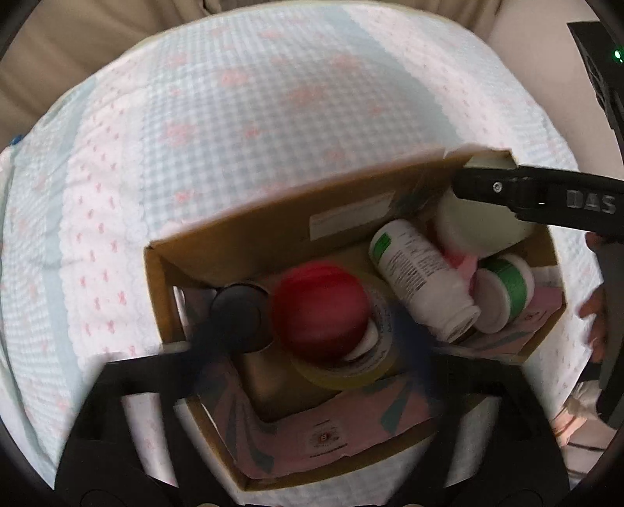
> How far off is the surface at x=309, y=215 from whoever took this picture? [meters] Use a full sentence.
Measured from the camera, the surface at x=309, y=215 is 0.145m away.
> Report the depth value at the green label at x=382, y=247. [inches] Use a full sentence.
The green label at x=382, y=247 sits 7.2in from the camera.
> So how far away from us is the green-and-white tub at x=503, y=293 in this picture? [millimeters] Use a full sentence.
From the lens, the green-and-white tub at x=503, y=293 is about 151mm away.
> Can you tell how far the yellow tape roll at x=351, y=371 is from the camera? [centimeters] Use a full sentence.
The yellow tape roll at x=351, y=371 is at a depth of 15.5cm.
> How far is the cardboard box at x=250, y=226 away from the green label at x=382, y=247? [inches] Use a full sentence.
distance from the cardboard box at x=250, y=226 to the green label at x=382, y=247 is roughly 4.1in
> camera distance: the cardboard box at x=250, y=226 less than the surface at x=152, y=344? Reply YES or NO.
YES
